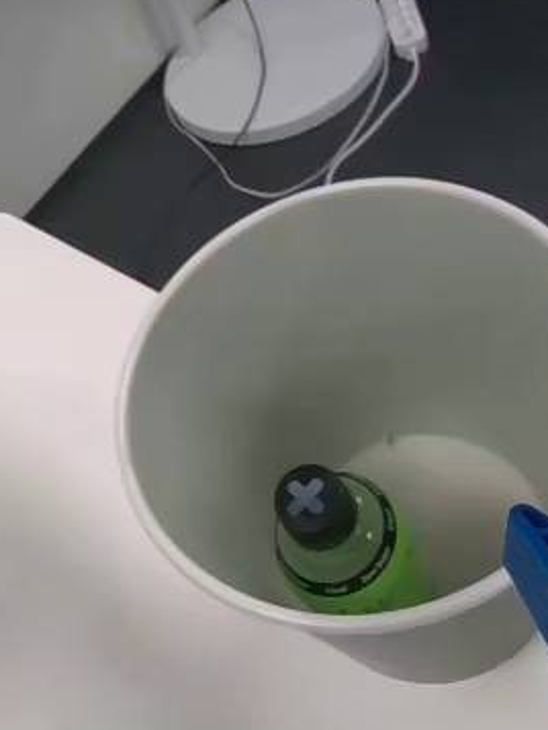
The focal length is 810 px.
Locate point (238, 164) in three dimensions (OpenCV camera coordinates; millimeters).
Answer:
(-82, -457, 1805)

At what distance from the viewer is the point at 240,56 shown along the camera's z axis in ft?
6.430

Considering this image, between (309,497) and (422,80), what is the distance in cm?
164.8

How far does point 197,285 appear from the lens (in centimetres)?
39.4

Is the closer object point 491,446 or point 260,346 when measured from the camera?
point 260,346

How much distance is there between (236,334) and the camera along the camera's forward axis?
0.431 m

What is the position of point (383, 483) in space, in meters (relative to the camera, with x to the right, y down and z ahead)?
(0.072, 0.078, 0.552)

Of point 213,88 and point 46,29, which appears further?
point 213,88

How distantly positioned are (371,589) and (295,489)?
0.207ft

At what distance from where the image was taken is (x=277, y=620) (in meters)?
0.293

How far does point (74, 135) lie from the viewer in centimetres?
194.4

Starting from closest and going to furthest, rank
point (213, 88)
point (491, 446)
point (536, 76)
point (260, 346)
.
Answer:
point (260, 346) → point (491, 446) → point (536, 76) → point (213, 88)

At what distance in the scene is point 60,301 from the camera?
0.729m

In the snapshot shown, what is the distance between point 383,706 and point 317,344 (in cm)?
21.3

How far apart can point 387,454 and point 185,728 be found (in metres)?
0.217

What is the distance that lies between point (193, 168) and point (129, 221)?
0.196 metres

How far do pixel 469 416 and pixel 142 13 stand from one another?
1766mm

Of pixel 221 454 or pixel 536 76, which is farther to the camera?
pixel 536 76

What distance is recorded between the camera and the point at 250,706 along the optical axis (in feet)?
1.658

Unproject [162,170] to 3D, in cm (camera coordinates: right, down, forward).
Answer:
(-26.5, -46.2, 187.3)

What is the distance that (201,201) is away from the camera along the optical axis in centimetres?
177.8

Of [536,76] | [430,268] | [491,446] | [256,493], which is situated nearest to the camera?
[430,268]

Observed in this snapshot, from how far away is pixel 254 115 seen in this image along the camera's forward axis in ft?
5.969
